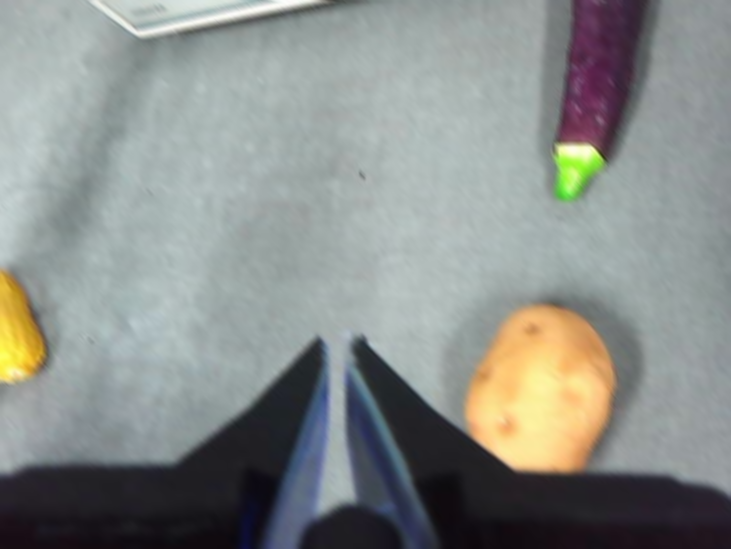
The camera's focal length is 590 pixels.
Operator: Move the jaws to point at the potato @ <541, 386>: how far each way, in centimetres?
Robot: Right 9.1 cm; down 9.1 cm
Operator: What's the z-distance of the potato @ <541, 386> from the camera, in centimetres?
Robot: 27.3 cm
